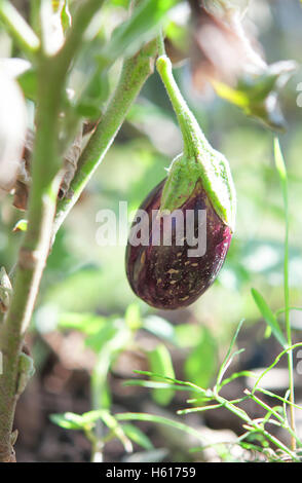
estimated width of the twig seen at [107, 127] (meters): 0.009
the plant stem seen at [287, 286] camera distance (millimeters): 399
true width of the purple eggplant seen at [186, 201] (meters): 0.042
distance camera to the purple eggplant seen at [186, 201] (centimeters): 37.7
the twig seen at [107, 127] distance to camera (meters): 0.370
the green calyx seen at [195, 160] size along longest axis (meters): 0.082
